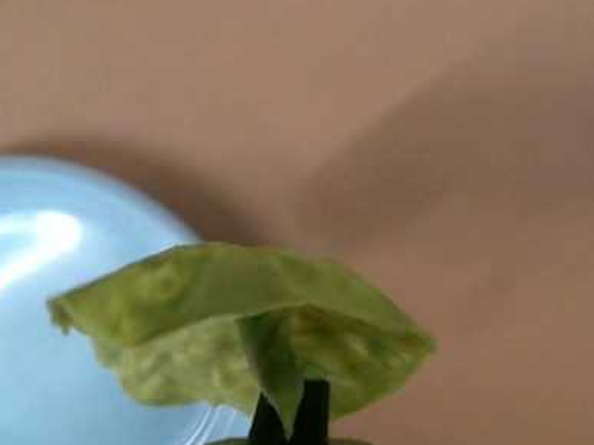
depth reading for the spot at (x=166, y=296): 0.134 meters
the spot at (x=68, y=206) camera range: 0.262 meters
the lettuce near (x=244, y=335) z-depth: 0.140 meters
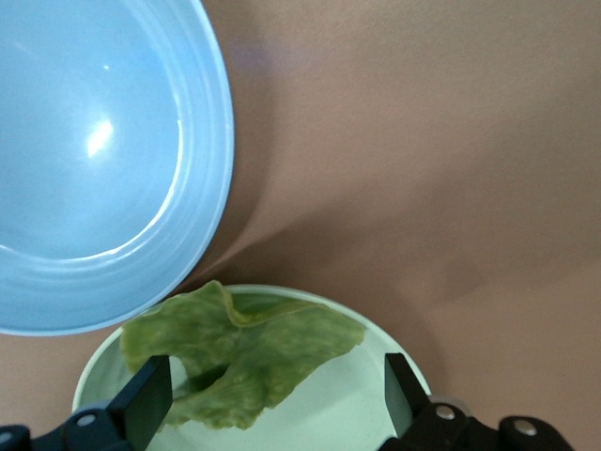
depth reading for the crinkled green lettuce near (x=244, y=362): 0.185 meters
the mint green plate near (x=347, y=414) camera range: 0.215 meters
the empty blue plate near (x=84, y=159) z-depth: 0.172 meters
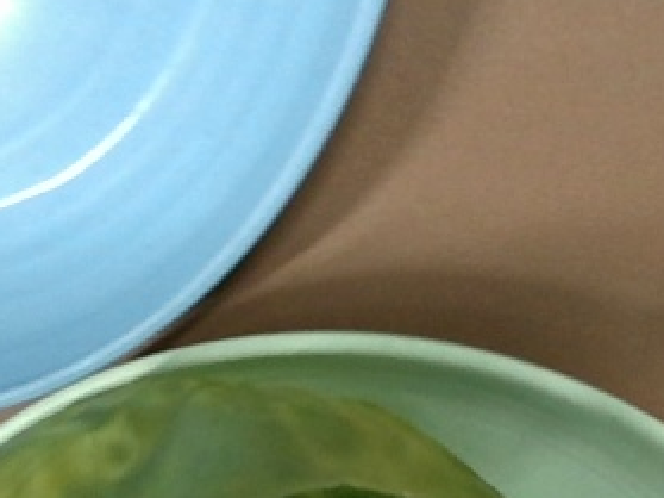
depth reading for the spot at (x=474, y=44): 0.151 meters
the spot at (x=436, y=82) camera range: 0.154 meters
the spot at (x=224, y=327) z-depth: 0.171 meters
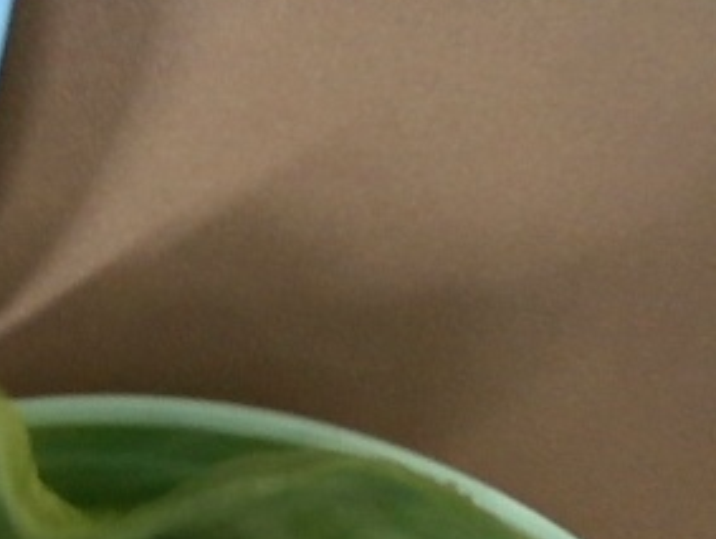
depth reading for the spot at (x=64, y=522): 0.098 meters
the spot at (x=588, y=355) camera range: 0.143 meters
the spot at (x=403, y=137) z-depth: 0.132 meters
